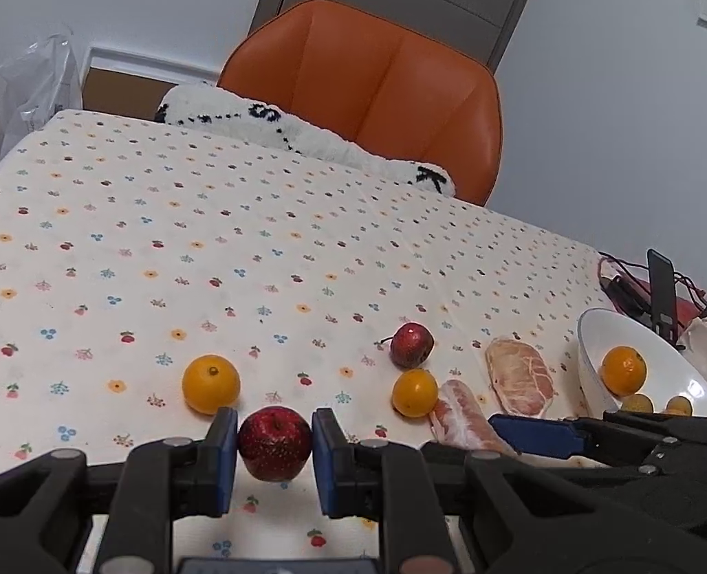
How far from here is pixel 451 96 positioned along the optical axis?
32.31 inches

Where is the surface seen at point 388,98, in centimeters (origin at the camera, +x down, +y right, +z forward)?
(-32.8, 6.9, 85.5)

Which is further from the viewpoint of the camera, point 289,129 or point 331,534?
point 289,129

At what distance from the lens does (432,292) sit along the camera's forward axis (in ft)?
1.264

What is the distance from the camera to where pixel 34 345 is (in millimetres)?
196

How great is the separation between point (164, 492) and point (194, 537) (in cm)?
10.4

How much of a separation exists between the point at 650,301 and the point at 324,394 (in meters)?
0.505

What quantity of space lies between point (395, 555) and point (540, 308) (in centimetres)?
41.6

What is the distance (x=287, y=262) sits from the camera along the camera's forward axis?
13.33 inches

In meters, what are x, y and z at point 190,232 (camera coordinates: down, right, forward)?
(-0.036, -0.105, 0.321)

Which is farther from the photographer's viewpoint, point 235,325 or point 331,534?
point 235,325

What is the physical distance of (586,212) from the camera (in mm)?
1343

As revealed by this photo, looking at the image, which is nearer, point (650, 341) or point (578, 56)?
point (650, 341)

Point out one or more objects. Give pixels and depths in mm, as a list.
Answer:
- small red apple [412, 344]: 287 mm
- white cushion [304, 136]: 769 mm
- dark red apple [274, 443]: 133 mm
- flowered tablecloth [146, 253]: 285 mm
- orange chair [373, 81]: 851 mm

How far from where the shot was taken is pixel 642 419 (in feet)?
0.739

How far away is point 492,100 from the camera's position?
2.649 feet

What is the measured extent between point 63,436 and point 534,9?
1.954 meters

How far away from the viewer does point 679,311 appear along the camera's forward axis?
70.4 cm
